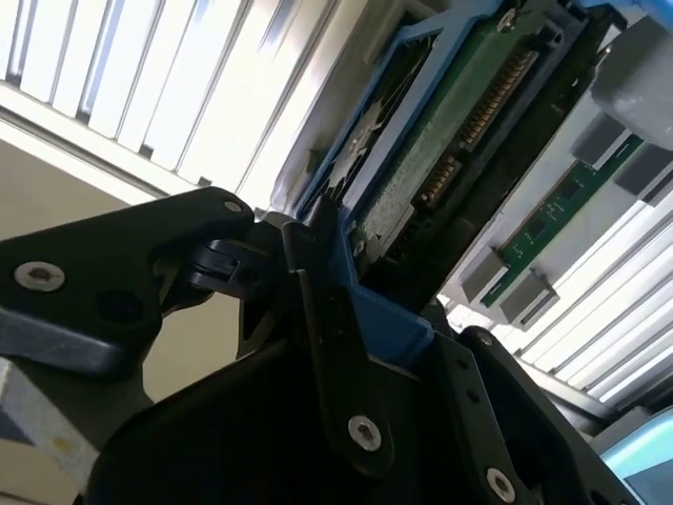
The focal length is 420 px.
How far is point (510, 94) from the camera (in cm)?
9.8
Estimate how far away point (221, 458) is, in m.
0.061
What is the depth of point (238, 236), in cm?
11.0
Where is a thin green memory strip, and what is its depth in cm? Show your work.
Location: (583, 181)
Endpoints: (542, 203), (565, 224)
Size in pixels = sqrt((565 - 542)^2 + (224 - 203)^2) = 31 px
True size ≈ 1.9 cm
Distance = focal length * true size / size in pixels = 420 * 1.9 / 31 = 25.7 cm
